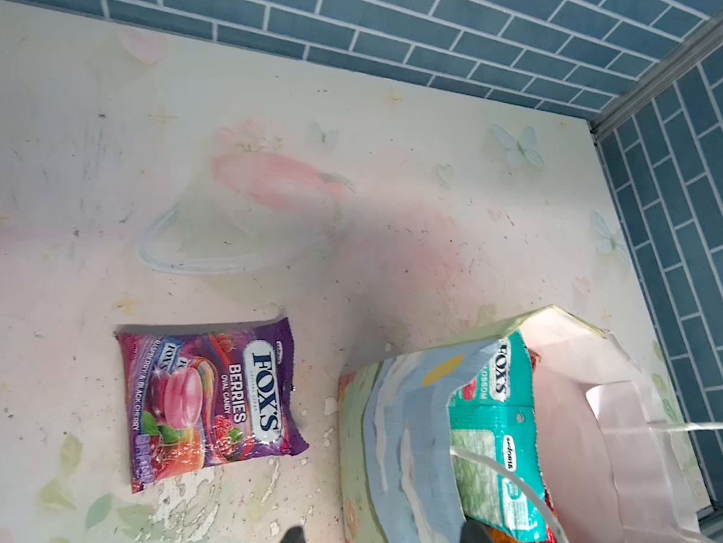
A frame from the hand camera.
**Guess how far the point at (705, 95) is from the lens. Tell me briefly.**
Close to 26.6 inches.

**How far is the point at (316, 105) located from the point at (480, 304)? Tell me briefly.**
The distance is about 13.9 inches.

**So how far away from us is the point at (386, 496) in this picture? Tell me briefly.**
10.4 inches.

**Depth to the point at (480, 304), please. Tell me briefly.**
Roughly 22.1 inches from the viewpoint.

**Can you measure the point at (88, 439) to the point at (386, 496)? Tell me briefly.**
approx 11.0 inches

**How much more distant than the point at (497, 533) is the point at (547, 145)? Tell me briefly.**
The point at (547, 145) is 19.8 inches farther back.

